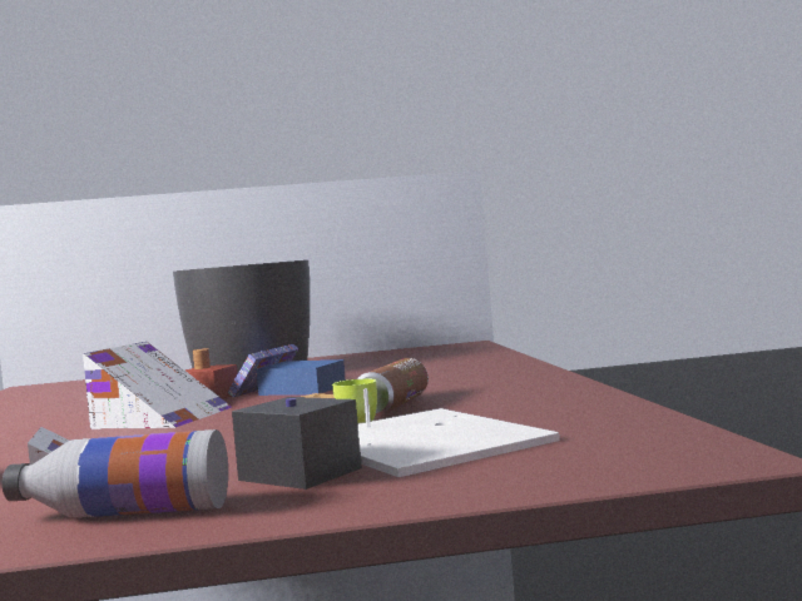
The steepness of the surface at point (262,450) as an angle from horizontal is 90 degrees.
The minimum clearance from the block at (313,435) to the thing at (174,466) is 4 cm.
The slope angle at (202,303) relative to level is 86 degrees.
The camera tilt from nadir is 87 degrees.
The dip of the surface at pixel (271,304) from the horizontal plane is 85 degrees.
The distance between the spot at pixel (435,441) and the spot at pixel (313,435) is 15 cm.
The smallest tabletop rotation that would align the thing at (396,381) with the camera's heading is 21 degrees.
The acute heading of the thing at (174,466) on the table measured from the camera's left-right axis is 4 degrees.
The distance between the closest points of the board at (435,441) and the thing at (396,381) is 5 cm.
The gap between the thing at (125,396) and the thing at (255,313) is 18 cm.
